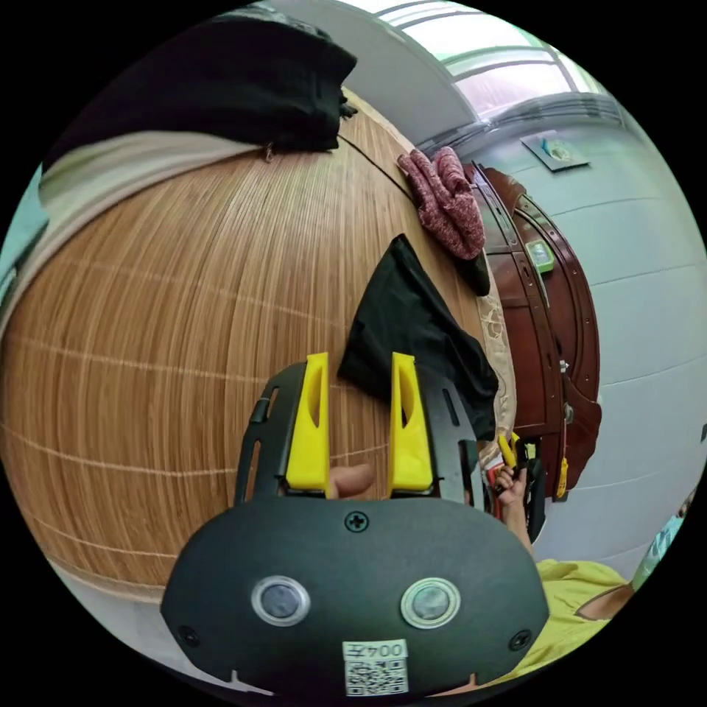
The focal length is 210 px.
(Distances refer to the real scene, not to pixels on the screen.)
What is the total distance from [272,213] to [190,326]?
0.150 meters

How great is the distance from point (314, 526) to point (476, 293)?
97.2 centimetres

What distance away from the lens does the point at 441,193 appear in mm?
407

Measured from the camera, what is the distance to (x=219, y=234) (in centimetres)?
13.8

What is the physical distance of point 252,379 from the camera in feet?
0.479

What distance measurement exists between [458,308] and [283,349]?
559mm

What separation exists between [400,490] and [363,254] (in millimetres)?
289

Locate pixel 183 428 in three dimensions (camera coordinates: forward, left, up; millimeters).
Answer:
(102, 113, -45)

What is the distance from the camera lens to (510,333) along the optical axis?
82.1 centimetres

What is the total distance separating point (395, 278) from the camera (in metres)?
0.309

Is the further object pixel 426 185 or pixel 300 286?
pixel 426 185

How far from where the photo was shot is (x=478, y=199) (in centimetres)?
102.6

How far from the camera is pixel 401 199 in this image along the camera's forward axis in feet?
1.408

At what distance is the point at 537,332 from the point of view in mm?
757

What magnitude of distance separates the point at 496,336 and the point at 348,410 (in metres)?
0.863

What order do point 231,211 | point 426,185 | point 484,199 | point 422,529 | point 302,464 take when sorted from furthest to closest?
point 484,199, point 426,185, point 231,211, point 302,464, point 422,529

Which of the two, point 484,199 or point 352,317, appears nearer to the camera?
point 352,317

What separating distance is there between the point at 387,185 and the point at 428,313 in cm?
33.9

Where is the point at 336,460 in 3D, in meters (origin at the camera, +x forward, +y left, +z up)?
(0.184, 0.018, -0.097)

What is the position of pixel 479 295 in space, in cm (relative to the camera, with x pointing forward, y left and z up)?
(79.3, -54.7, 28.1)

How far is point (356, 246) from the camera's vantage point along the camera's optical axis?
26.8 centimetres

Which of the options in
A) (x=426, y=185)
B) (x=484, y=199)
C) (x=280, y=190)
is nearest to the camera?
(x=280, y=190)
